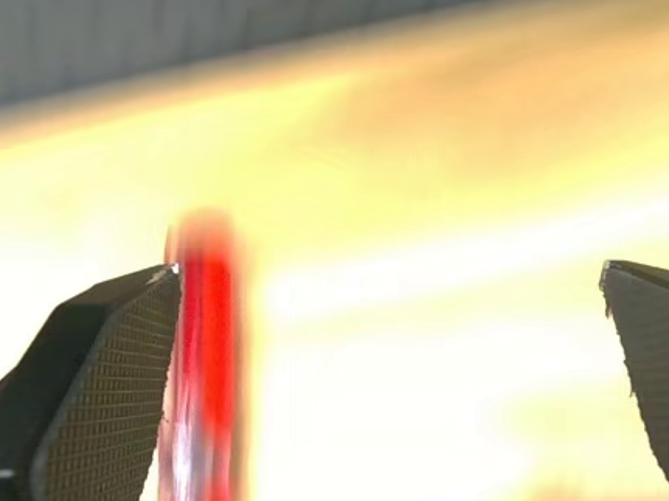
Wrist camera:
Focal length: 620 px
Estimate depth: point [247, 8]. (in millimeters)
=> That's 235 millimeters.
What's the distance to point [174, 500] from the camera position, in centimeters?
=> I'd estimate 16 centimeters.
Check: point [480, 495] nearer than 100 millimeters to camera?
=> no
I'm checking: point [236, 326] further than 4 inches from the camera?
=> yes
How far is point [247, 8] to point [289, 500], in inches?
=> approx 7 inches
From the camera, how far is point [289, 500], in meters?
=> About 0.16 meters from the camera.
